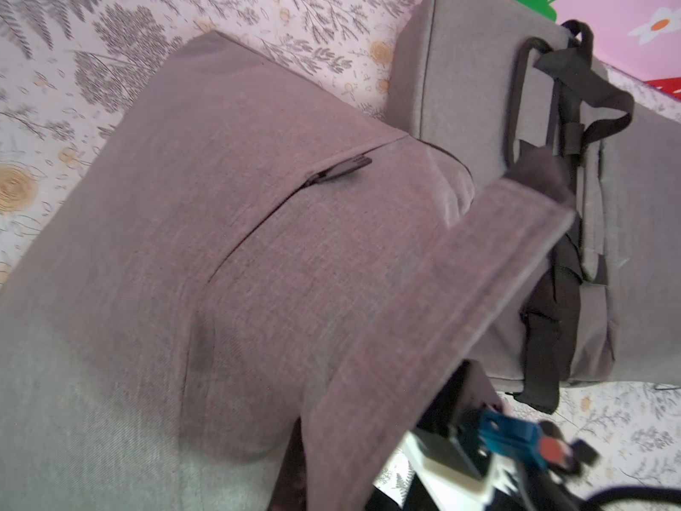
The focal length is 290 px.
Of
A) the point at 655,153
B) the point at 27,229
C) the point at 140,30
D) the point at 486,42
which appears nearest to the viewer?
the point at 27,229

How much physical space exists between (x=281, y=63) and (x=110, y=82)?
16.7cm

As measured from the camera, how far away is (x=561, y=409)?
1.376ft

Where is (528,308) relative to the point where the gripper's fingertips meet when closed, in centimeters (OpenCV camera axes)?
(21.0, 0.3, 22.9)

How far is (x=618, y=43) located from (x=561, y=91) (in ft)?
0.877

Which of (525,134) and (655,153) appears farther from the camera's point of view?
(655,153)

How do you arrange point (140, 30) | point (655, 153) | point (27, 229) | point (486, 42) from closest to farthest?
point (27, 229), point (140, 30), point (486, 42), point (655, 153)

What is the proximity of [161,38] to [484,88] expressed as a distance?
1.111 feet

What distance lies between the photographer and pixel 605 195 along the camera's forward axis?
0.384 m

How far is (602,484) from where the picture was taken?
44.1 centimetres

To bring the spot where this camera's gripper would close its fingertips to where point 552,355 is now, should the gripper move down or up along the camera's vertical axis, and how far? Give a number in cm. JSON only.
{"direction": "down", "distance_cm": 5.2}

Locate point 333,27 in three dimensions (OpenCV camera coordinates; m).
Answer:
(-0.009, -0.248, 0.335)

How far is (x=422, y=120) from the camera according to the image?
0.969 ft

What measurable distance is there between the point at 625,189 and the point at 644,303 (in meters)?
0.140

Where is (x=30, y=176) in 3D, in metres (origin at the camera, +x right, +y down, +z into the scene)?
(-0.267, -0.064, 0.229)

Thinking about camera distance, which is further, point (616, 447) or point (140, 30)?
point (616, 447)

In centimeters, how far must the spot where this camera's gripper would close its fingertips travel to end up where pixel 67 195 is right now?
29.3

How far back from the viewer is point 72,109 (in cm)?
24.2

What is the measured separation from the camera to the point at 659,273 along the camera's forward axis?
403 mm

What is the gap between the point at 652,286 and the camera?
395mm

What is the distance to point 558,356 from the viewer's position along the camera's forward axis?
13.24 inches

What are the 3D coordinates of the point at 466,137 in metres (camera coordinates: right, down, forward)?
(0.133, -0.118, 0.314)

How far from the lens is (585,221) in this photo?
359 millimetres

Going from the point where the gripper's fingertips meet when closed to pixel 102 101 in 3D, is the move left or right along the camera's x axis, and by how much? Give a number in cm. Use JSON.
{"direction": "left", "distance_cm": 21.4}

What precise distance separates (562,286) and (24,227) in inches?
21.06

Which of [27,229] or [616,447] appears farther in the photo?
[616,447]

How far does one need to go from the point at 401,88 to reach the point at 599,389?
49.5 centimetres
